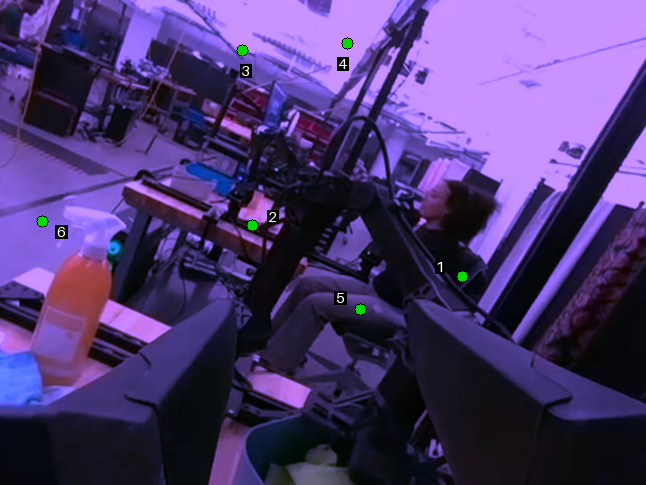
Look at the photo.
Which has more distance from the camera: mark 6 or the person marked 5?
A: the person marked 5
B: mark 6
B

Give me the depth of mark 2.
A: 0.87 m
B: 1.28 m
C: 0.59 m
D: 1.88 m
D

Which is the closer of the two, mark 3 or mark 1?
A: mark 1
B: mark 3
A

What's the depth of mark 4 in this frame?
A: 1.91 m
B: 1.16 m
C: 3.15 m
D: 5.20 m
D

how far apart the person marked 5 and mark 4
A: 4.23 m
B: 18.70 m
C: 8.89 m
A

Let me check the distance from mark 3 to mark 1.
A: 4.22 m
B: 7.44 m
A

